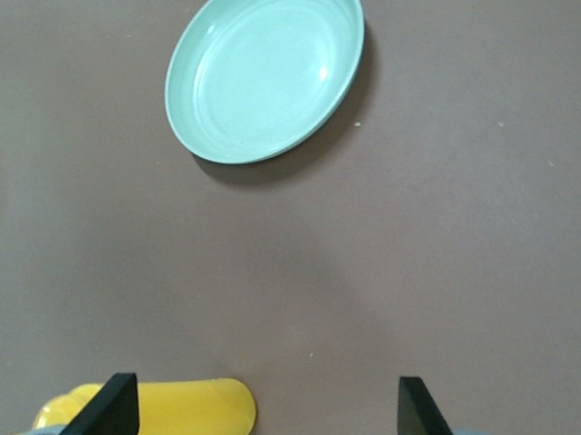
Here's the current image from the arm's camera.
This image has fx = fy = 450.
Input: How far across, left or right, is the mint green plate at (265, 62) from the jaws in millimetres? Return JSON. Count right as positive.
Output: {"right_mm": -21}
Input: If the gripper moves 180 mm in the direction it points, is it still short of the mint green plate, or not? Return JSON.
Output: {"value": true}
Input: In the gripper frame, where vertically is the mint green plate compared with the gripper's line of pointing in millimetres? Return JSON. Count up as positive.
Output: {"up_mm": 181}
